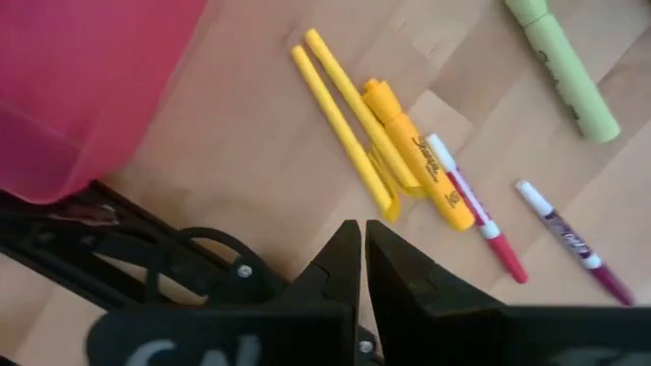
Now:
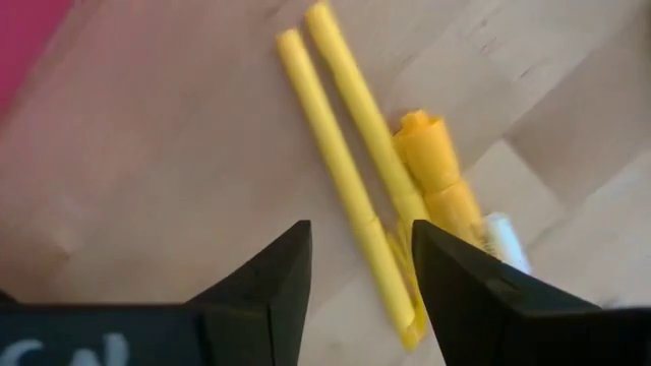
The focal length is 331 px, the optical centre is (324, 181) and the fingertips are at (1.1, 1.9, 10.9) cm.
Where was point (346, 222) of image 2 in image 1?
[342, 148]
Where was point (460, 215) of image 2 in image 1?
[405, 134]
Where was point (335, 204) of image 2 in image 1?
[333, 139]
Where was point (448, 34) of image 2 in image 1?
[385, 33]
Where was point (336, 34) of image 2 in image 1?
[322, 44]
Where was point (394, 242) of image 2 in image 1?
[372, 158]
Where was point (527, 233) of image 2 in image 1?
[452, 144]
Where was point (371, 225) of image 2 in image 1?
[356, 147]
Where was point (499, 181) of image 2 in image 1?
[430, 114]
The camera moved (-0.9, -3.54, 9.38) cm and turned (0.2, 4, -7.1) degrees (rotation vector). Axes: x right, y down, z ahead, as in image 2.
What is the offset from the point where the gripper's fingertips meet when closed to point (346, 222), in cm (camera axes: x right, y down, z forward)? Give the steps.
Same point in image 1: (342, 148)
Lens distortion: small
With the camera's turn undone = (342, 148) rotated by (-0.2, -4, 7.1) degrees = (323, 150)
Shift in y = 150 - 222 = -72 px
Pixels from centre = 150 - 181 = -31 px
Depth = (focal length · move down - pixels from centre · move ahead) / shift = (331 · (-3.54) - (-31) · 9.38) / (-72) = (-1171.74 - (-290.78)) / (-72) = -880.96 / (-72) = 12.2 cm
Right of the camera = (x - centre x) · depth / focal length = (346 - 324) · 12.2 / 331 = 0.8 cm
Down from the camera = (y - centre y) · depth / focal length = (222 - 181) · 12.2 / 331 = 1.5 cm
Offset = (right, down, depth) - fingertips = (0.8, 1.5, 12.2) - (1.1, 1.9, 10.9) = (-0.3, -0.4, 1.3) cm
Between the fingers? maybe
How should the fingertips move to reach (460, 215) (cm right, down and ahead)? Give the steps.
Same point in image 1: (405, 134)
Lens distortion: small
With the camera's turn undone = (405, 134) rotated by (-0.2, -4, 7.1) degrees = (386, 145)
Shift in x = 386 - 460 = -74 px
Pixels from centre = 386 - 324 = 62 px
Depth = (focal length · move right - pixels from centre · move ahead) / shift = (331 · (-0.9) - 62 · 9.38) / (-74) = (-297.9 - 581.56) / (-74) = -879.46 / (-74) = 11.9 cm
Right of the camera = (x - centre x) · depth / focal length = (460 - 324) · 11.9 / 331 = 4.9 cm
Down from the camera = (y - centre y) · depth / focal length = (215 - 181) · 11.9 / 331 = 1.2 cm
Offset = (right, down, depth) - fingertips = (4.9, 1.2, 11.9) - (1.1, 1.9, 10.9) = (3.8, -0.7, 1.0) cm
Between the fingers? maybe
